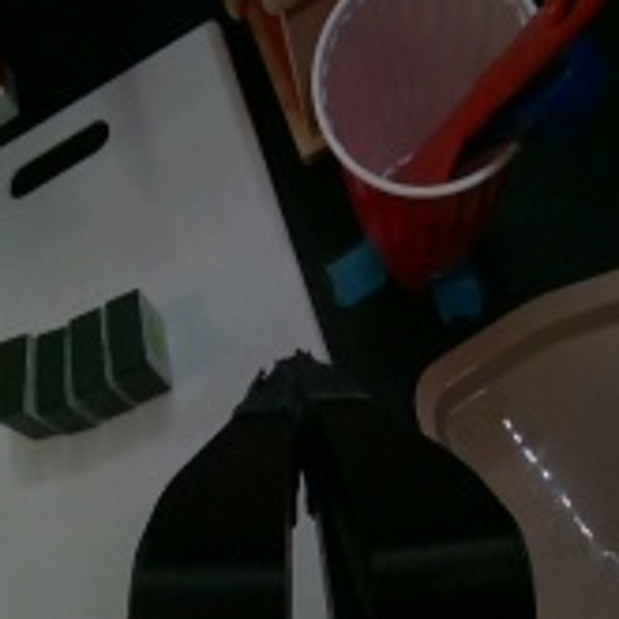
Relative to the camera, point x=594, y=163 sits at a depth of 365 millimeters.
The range from the camera to point x=332, y=129 is 272 millimeters.
For point x=159, y=178 versus point x=365, y=13, the deeper object is point x=159, y=178.
The picture puts point x=534, y=500 at a depth of 307 millimeters.
